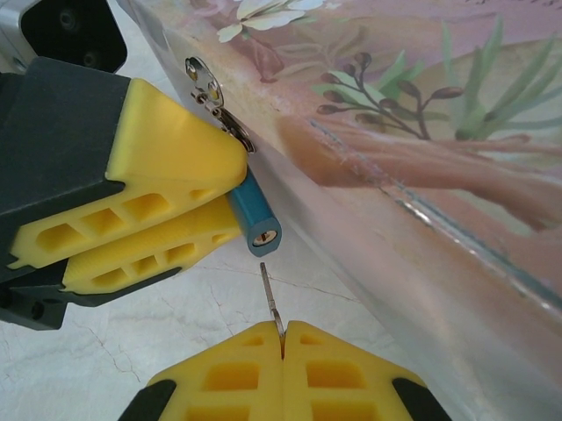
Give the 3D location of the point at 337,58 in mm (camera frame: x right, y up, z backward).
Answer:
(14, 36, -79)

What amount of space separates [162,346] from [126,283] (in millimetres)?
127

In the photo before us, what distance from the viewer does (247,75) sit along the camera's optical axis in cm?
8.4

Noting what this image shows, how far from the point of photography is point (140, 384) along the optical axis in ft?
0.735

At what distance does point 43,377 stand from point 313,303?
23.8 centimetres

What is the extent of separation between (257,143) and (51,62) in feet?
0.208

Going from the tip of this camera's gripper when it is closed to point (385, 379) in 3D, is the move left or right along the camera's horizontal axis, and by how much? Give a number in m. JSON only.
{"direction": "right", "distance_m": 0.018}

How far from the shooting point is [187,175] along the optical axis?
0.091 metres

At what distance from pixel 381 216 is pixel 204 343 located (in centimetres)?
18.2

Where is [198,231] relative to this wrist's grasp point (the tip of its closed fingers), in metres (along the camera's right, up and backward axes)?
(-0.027, 0.028, -0.021)

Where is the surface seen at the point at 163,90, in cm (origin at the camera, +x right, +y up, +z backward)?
(-11.7, 12.5, -35.5)

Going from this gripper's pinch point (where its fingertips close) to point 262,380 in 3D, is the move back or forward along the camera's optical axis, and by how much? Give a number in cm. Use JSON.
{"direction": "back", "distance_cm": 2.9}

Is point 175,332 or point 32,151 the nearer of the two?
point 32,151

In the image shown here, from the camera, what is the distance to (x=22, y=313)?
0.114 m

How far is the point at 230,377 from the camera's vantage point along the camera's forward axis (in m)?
0.074

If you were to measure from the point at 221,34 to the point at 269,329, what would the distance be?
81mm

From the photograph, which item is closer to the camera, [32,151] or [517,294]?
[517,294]

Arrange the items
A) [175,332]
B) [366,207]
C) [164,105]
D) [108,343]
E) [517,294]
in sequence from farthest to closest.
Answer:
[108,343], [175,332], [164,105], [366,207], [517,294]

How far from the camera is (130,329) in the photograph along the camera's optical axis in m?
0.248

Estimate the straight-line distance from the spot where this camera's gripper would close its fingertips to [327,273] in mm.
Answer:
103

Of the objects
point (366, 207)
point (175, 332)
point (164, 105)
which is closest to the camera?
point (366, 207)

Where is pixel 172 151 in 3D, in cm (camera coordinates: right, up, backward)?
(-2.8, 1.6, -9.1)

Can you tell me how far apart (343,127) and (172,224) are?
6.8 cm

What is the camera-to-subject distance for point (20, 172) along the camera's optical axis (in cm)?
7.9

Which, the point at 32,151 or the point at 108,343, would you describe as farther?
the point at 108,343

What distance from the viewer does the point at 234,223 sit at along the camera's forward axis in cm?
11.8

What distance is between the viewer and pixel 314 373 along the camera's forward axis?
72 millimetres
